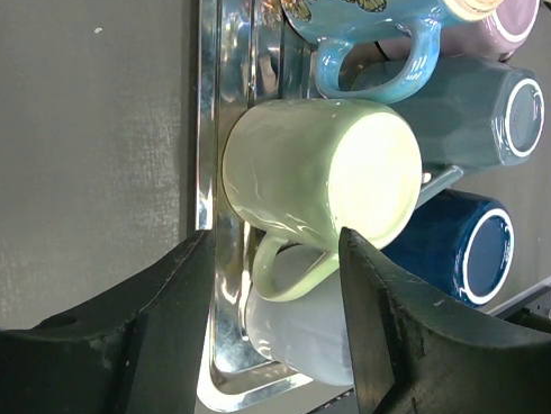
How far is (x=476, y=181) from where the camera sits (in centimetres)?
45.1

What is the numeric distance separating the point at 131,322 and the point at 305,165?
14.8 centimetres

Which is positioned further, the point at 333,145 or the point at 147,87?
the point at 147,87

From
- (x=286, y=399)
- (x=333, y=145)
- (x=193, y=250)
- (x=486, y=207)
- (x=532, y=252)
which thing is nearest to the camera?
(x=193, y=250)

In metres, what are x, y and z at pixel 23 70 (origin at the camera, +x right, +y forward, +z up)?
(-0.119, 0.202, 0.064)

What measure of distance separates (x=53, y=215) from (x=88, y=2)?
108mm

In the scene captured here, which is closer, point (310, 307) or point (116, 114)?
point (116, 114)

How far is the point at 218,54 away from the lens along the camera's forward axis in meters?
0.254

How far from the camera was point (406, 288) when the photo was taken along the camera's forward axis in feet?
0.306

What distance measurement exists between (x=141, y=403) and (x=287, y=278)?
198 millimetres

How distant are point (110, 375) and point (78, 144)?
0.187 meters

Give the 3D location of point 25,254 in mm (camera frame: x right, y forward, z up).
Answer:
(-124, 217, -24)

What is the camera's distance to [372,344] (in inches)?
3.84

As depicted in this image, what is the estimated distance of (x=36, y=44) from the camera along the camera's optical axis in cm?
20.3

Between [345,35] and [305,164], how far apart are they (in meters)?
0.105

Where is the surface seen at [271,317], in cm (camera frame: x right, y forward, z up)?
(-0.2, 28.2, -7.0)

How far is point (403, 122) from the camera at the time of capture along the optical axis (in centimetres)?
23.1

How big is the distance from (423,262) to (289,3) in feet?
0.644

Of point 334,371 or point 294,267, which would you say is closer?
point 334,371

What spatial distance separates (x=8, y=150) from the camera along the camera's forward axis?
205 mm

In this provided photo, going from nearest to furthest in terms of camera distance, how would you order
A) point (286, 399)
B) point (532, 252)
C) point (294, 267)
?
point (294, 267) → point (286, 399) → point (532, 252)

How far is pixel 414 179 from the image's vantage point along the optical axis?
0.243 m

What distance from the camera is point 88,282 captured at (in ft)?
0.780
